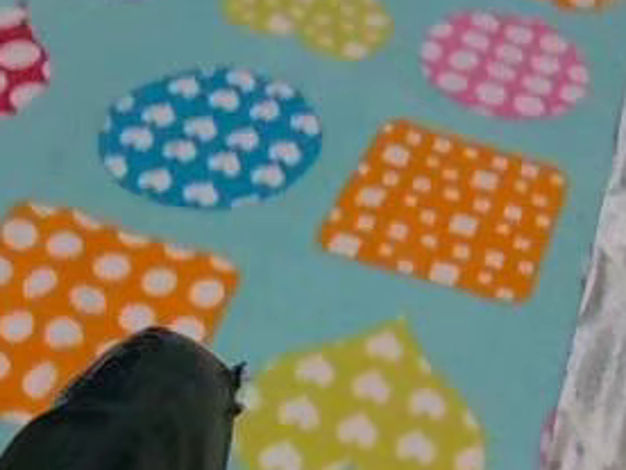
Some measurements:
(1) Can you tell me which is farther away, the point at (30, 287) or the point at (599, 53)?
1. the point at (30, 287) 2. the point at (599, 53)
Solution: 2
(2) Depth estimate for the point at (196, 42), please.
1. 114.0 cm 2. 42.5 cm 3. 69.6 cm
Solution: 3
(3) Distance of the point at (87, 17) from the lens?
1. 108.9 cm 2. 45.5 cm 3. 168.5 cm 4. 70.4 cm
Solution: 4
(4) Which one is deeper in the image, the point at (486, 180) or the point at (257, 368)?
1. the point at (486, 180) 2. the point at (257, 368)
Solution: 1
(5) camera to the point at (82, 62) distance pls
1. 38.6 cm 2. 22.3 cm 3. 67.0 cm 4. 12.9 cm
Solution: 3
